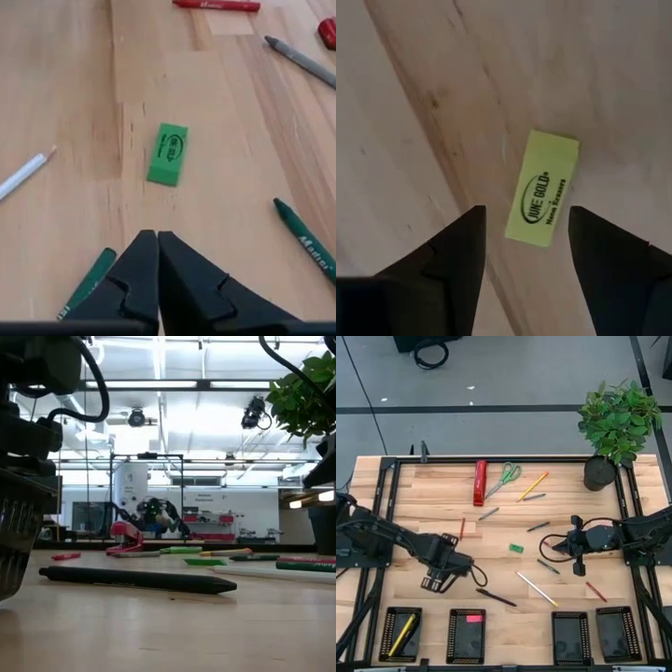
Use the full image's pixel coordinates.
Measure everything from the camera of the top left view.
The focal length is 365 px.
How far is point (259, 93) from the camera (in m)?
0.294
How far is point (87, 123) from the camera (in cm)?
26.9
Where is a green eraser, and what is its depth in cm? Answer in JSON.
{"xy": [168, 156], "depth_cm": 24.4}
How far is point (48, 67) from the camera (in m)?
0.307
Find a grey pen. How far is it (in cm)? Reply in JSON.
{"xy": [307, 64], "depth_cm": 31.0}
